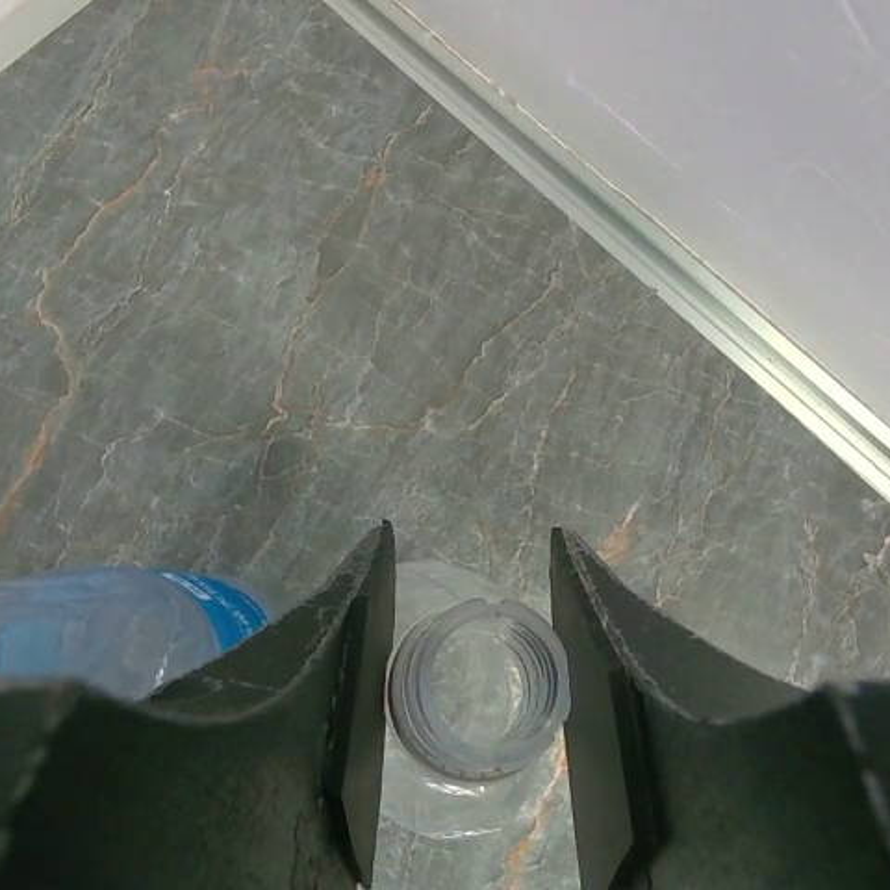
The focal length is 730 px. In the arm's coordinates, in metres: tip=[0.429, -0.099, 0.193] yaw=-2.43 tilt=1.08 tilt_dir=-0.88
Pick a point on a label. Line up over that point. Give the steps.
Label: pixel (236, 616)
Spot straight below the gripper: (461, 577)
Error right in the picture ≈ -0.074 m
Error up in the picture ≈ -0.015 m
Picture right, in the arm's axes = (cos(yaw), sin(yaw)) = (cos(-2.43), sin(-2.43)) = (-0.757, -0.653)
Picture up, in the arm's axes = (-sin(yaw), cos(yaw)) = (0.653, -0.757)
Move = error right · picture right + error up · picture up = -0.074 · (-0.757, -0.653) + (-0.015) · (0.653, -0.757) = (0.046, 0.060) m
Goal = tip + move = (0.429, -0.099) + (0.046, 0.060) = (0.475, -0.039) m
Distance to move = √(0.046² + 0.060²) = 0.076 m
Lined up before moving (within 0.02 m)? 0.076 ≥ 0.02, so no
